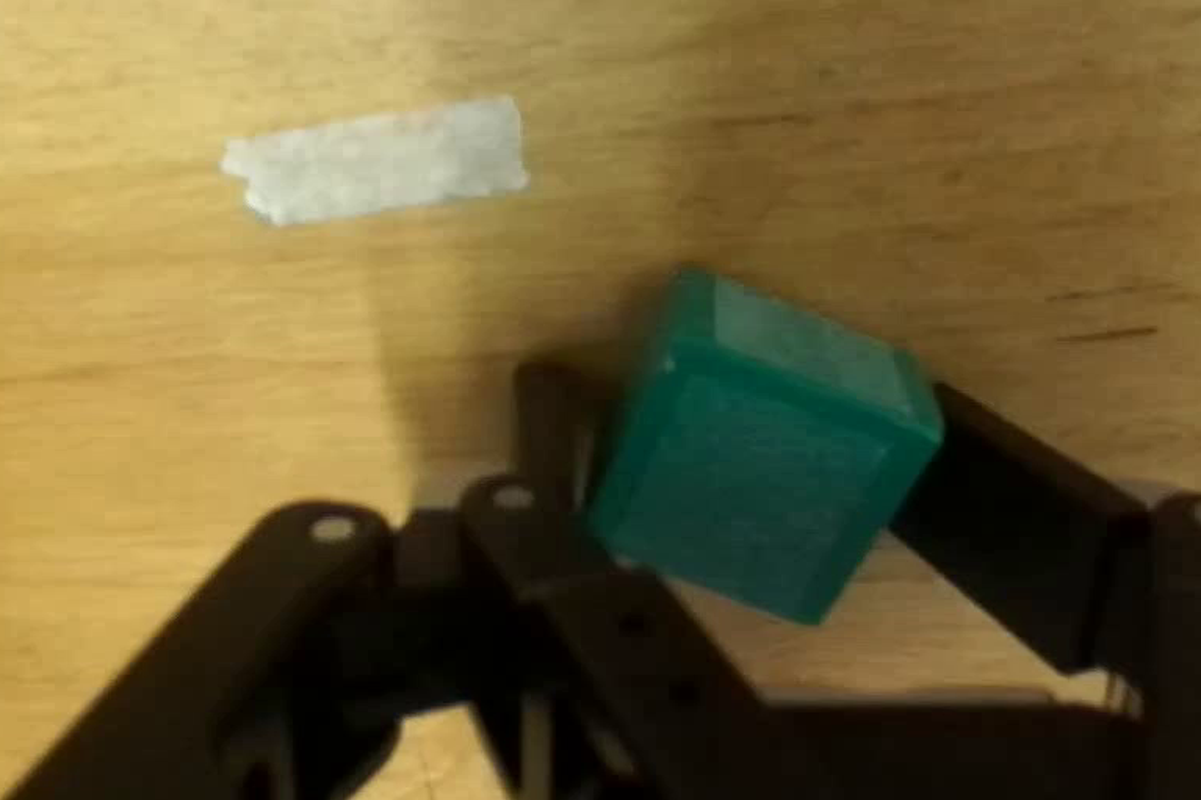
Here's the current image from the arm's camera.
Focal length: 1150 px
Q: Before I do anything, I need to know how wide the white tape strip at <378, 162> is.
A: 13 mm.
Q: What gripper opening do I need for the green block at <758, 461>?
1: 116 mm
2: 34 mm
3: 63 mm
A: 2
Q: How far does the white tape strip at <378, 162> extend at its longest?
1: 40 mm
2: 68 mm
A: 1
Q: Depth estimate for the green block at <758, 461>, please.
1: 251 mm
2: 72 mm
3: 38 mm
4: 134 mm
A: 4
